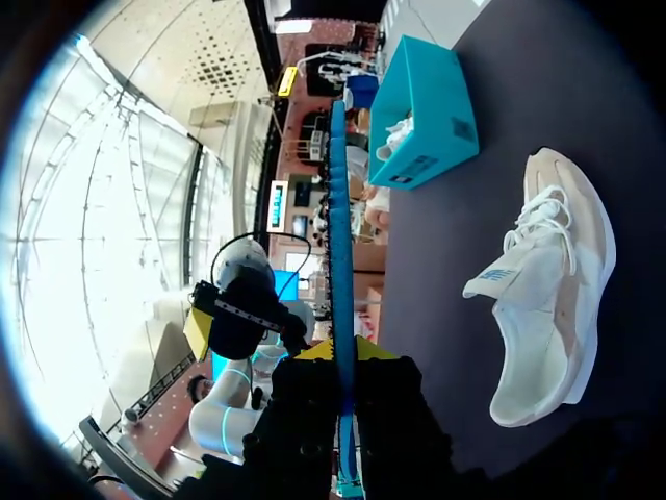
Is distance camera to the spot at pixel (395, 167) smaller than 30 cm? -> no
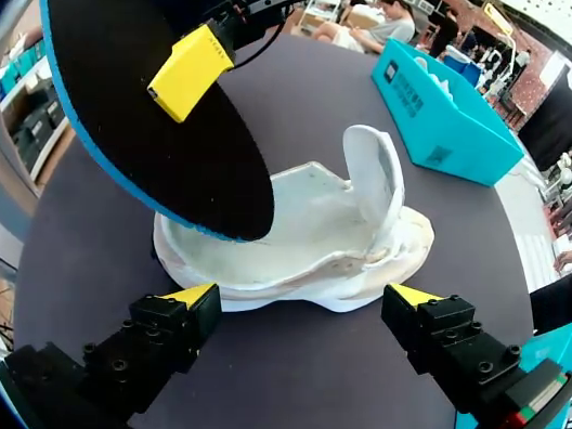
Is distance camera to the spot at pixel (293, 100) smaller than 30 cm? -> no
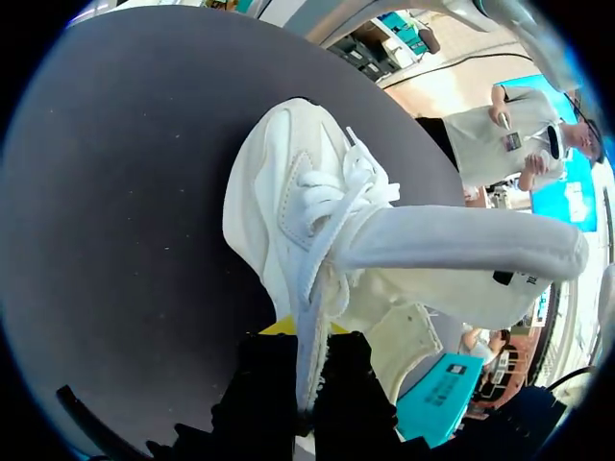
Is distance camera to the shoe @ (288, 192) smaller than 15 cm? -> yes
